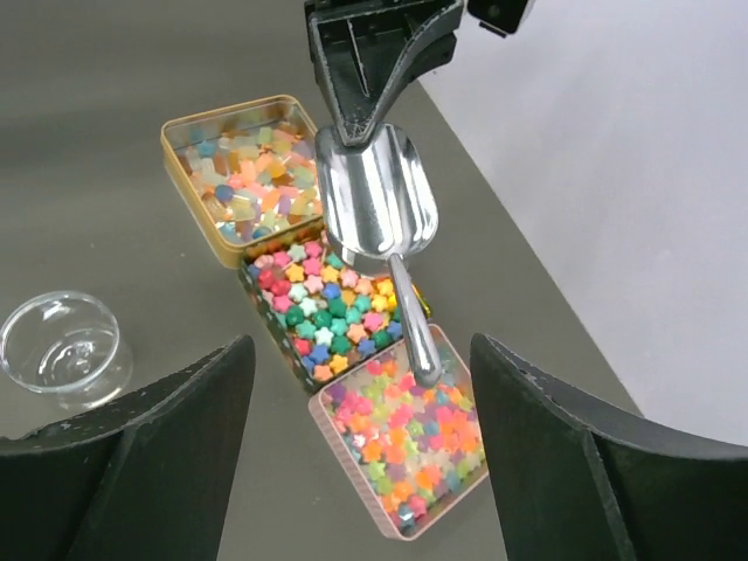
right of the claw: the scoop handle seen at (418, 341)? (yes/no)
Yes.
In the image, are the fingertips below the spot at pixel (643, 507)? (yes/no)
No.
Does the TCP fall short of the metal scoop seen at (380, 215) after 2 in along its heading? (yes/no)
Yes.
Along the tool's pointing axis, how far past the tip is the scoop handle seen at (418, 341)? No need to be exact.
Approx. 0.02 m.
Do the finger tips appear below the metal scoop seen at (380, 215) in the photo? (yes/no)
Yes.
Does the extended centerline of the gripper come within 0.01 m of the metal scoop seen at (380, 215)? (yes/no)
No.
